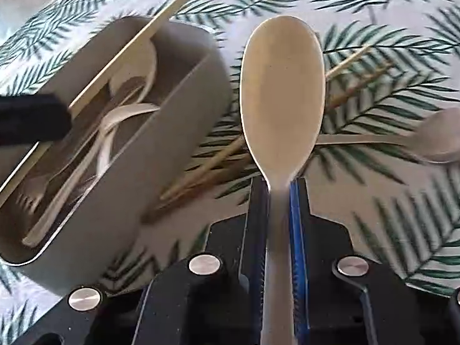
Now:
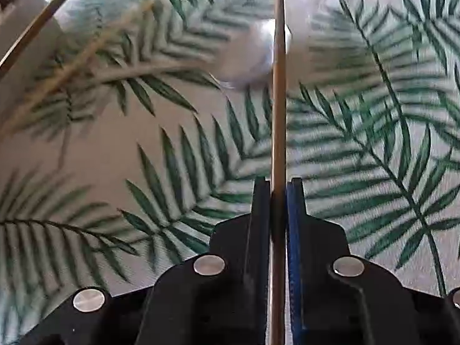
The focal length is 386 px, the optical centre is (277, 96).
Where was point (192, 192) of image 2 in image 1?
[415, 256]
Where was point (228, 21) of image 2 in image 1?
[414, 99]
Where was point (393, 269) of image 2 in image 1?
out of view
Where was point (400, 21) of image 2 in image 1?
out of view
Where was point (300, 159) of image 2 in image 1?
out of view
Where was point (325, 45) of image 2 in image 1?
out of view
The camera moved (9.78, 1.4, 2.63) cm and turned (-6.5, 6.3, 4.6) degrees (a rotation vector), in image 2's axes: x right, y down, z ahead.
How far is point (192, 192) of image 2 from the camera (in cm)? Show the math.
In image 1: (415, 256)
Lens distortion: too large to triangulate
Depth by eye ~ 17.3 cm
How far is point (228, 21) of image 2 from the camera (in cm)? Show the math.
In image 1: (414, 99)
Lens distortion: too large to triangulate
Depth by eye ~ 24.3 cm
